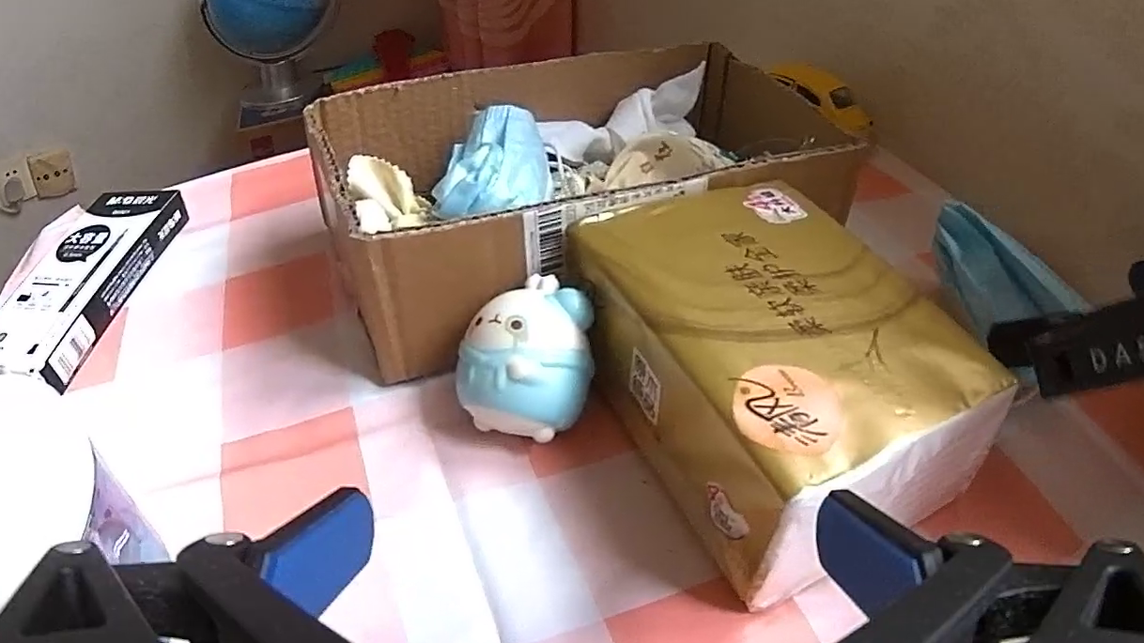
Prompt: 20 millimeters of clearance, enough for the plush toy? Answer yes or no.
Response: no

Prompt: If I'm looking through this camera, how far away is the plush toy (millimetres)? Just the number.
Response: 216

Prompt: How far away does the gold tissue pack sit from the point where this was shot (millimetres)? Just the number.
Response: 187

